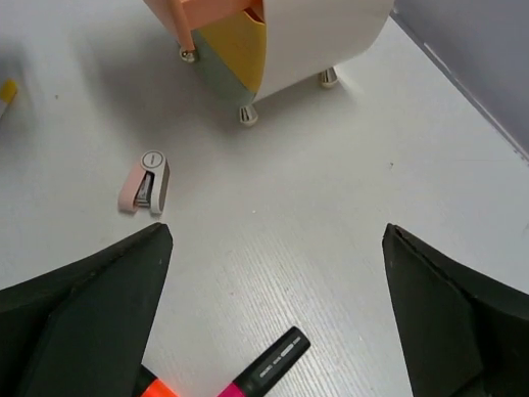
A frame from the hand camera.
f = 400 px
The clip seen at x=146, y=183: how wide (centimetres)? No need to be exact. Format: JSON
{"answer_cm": 4}
